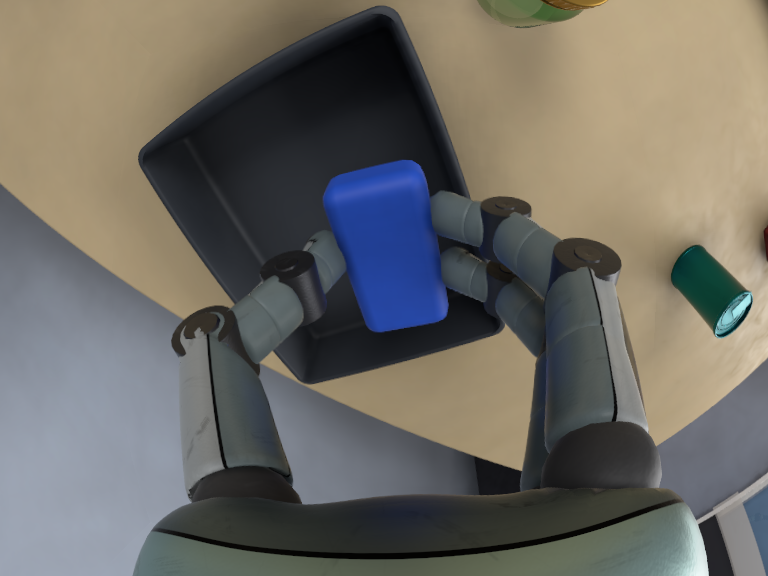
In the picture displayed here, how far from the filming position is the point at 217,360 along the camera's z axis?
0.072 metres

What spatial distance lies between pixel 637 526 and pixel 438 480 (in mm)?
952

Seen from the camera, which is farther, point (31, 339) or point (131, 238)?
point (31, 339)

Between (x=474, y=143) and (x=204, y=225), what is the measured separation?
158 millimetres

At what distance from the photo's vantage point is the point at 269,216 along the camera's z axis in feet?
0.664

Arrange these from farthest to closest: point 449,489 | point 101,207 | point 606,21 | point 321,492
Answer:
point 449,489 > point 321,492 > point 101,207 > point 606,21

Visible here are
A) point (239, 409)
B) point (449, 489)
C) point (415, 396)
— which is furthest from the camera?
point (449, 489)

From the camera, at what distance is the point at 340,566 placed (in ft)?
0.083

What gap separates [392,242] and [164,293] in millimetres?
227

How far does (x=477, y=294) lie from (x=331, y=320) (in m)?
0.153

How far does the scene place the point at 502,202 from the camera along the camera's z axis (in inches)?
3.92

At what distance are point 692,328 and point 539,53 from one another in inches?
12.59

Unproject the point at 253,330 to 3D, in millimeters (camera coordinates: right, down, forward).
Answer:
(-35, 11, 88)

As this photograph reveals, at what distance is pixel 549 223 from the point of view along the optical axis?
0.676 feet

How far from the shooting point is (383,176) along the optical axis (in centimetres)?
10.5

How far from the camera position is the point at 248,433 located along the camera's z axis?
58 mm

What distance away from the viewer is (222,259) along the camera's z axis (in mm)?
182

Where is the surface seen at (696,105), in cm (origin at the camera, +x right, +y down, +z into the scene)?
(21.4, -12.5, 14.3)

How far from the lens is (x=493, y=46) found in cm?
14.5

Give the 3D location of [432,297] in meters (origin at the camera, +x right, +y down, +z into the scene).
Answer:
(0.018, 0.004, 0.129)

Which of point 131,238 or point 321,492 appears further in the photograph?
point 321,492

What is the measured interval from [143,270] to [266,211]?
13.1 cm

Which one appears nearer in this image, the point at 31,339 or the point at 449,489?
the point at 31,339
